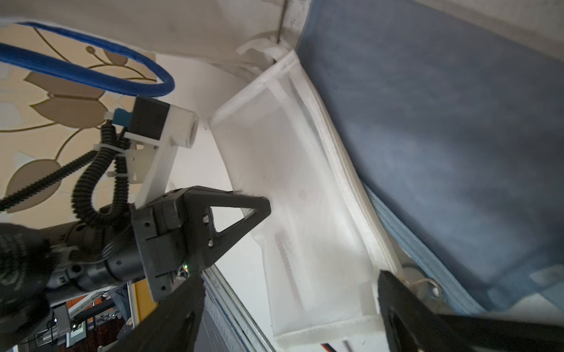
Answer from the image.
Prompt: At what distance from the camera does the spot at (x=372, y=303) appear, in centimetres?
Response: 16.7 centimetres

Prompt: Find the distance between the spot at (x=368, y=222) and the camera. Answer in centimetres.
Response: 15.6 centimetres

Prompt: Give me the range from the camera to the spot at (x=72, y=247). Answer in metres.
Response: 0.162 metres

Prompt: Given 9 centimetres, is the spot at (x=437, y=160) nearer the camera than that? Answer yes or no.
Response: No

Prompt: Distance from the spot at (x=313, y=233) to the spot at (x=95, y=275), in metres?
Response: 0.190 metres

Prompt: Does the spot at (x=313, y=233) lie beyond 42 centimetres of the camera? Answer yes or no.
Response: No

